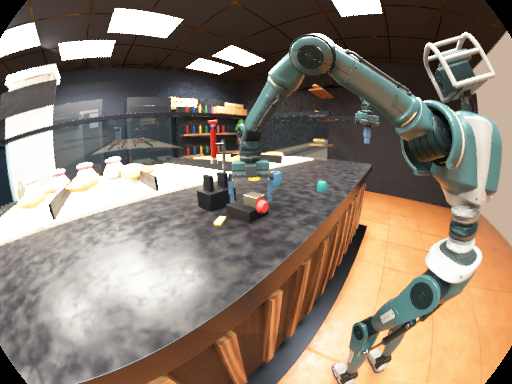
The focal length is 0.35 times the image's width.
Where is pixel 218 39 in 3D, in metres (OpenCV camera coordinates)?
(-0.779, -3.167, 2.739)

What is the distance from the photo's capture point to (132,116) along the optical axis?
5.029 feet

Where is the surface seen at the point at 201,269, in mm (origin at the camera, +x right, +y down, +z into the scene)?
(-116, 164, 346)

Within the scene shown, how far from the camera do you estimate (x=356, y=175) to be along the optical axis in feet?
4.277

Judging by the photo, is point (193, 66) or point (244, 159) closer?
point (244, 159)

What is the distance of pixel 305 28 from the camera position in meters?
2.291

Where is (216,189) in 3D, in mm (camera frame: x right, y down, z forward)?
(-153, -10, 688)

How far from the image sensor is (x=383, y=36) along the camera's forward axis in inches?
73.19

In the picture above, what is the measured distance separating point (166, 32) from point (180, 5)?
840 mm

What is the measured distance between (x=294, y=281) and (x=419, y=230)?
2.839m

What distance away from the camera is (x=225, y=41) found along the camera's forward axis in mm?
2854

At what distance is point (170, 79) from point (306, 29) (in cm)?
384.4

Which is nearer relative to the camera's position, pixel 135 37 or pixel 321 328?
pixel 321 328

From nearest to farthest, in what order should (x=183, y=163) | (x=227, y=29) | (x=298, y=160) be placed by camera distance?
(x=183, y=163), (x=298, y=160), (x=227, y=29)

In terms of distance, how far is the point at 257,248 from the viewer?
427mm

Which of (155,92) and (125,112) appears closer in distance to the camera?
(125,112)

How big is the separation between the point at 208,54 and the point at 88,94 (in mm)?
3145

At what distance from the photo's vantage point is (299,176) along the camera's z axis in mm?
1247

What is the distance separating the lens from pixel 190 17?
1.834 metres

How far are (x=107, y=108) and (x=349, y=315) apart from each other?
5634mm

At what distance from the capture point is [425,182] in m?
3.034

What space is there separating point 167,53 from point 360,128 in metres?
5.098

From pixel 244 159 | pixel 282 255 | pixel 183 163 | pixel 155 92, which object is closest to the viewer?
pixel 282 255
